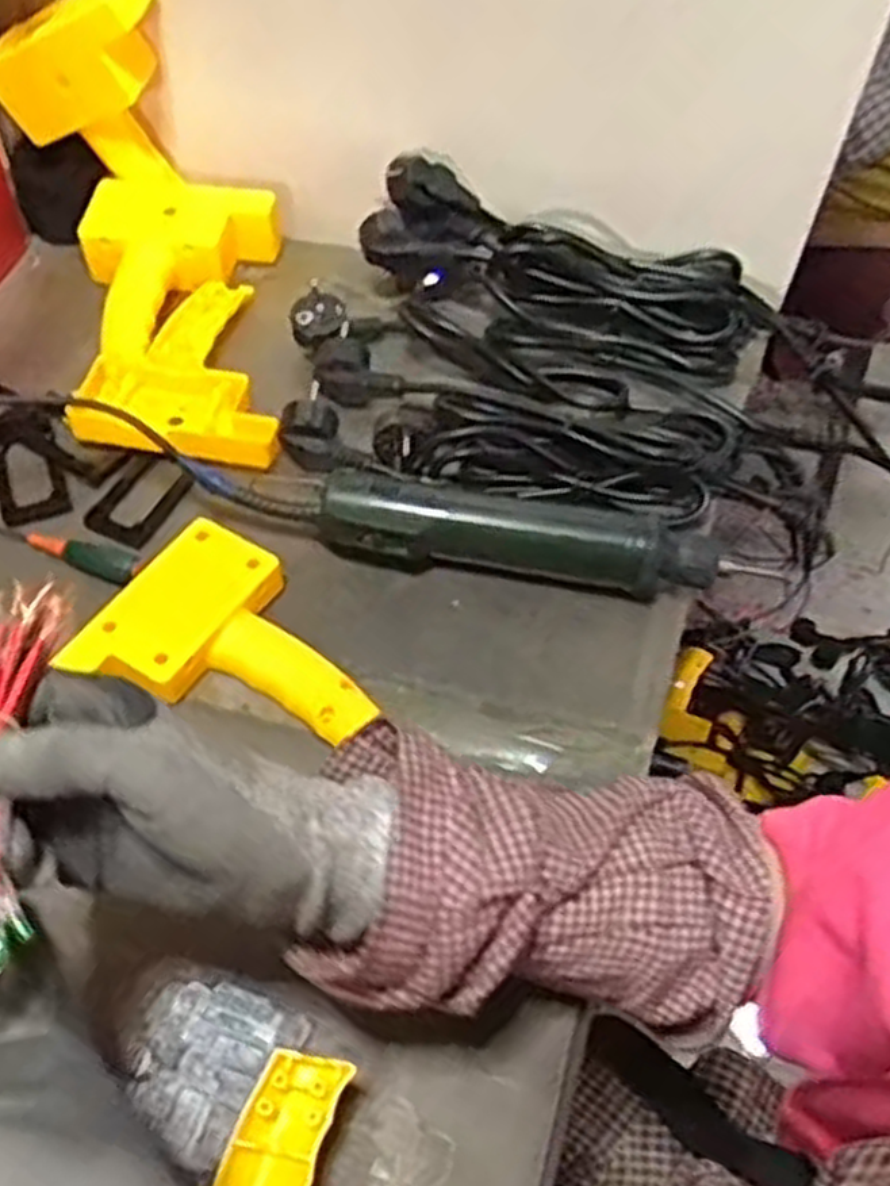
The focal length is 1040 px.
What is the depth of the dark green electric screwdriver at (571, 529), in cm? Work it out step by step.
Edge pixels: (316, 505), (772, 577)
Real size parallel to the image plane ≈ 25.3 cm
Apparent size = √((772 - 316)² + (577 - 505)²) = 462 px
Depth = focal length · real size / apparent size = 1040 · 25.3 / 462 = 57.0 cm
